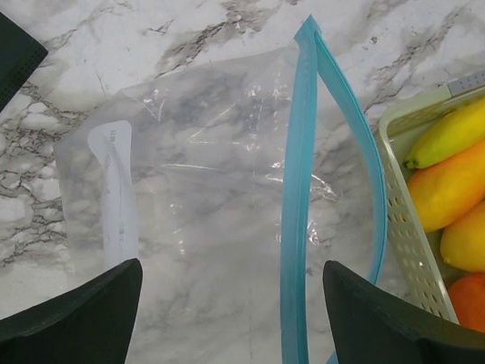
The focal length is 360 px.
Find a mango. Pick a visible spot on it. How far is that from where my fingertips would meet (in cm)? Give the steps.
Where the fingertips would meet: at (231, 268), depth: about 14.9 cm
Mango: at (448, 188), depth: about 29.6 cm
Ahead = object depth - fingertip depth = 29.6 - 14.9 = 14.7 cm
Right of the fingertips: about 17.4 cm
Down from the fingertips: about -4.7 cm
Total distance = sqrt(ahead^2 + right^2 + down^2) = sqrt(14.7^2 + 17.4^2 + (-4.7)^2) = 23.3 cm
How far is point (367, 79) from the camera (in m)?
0.359
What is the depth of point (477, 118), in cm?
29.2
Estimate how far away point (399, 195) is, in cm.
29.1
